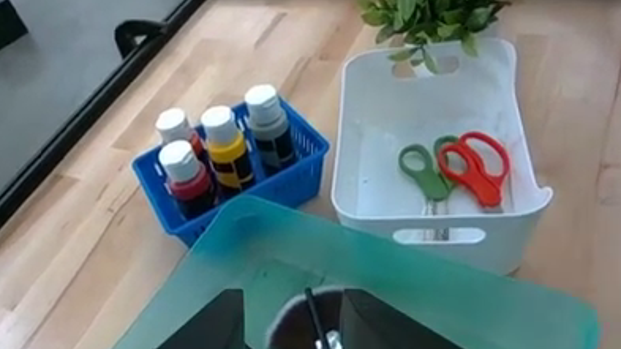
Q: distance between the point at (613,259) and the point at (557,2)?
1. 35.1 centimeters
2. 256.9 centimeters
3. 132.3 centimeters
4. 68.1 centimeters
1. 35.1 centimeters
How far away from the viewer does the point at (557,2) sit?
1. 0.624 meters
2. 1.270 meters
1. 0.624 meters
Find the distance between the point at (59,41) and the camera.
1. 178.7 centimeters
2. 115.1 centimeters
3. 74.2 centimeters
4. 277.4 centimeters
4. 277.4 centimeters
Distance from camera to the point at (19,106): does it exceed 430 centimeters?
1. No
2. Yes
1. No
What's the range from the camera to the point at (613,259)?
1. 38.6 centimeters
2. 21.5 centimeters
1. 38.6 centimeters
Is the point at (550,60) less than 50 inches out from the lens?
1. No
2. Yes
2. Yes
